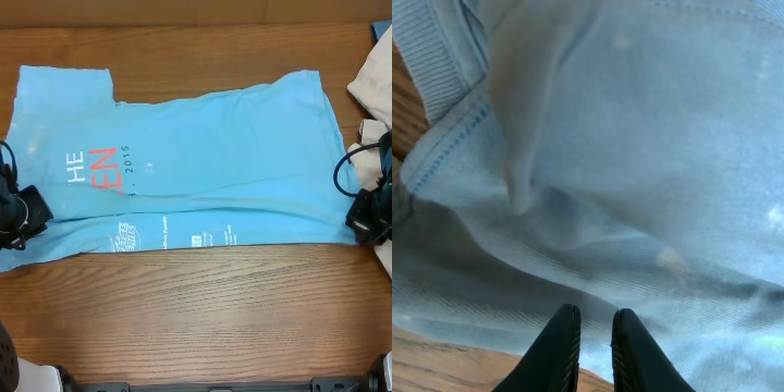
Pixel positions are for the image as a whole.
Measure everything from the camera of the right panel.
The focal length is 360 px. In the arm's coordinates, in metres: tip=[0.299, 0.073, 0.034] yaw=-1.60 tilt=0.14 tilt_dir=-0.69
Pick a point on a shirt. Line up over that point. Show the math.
Shirt: at (685, 163)
Going straight down, the gripper lands at: (587, 255)
Offset right in the image ~ 0.033 m
Offset up in the image ~ 0.034 m
Image right, in the arm's axes = (cos(yaw), sin(yaw)) = (cos(-1.60), sin(-1.60)) = (-0.029, -1.000)
Image up, in the arm's axes = (-sin(yaw), cos(yaw)) = (1.000, -0.029)
Move = offset right * image right + offset up * image up = 0.033 * (-0.029, -1.000) + 0.034 * (1.000, -0.029) = (0.033, -0.034) m
Goal = tip + move = (0.299, 0.073) + (0.033, -0.034) = (0.332, 0.039) m
Distance to move = sqrt(0.033**2 + (-0.034)**2) = 0.047 m
Lined up to begin with (within 0.02 m)? 0.047 >= 0.02, so no
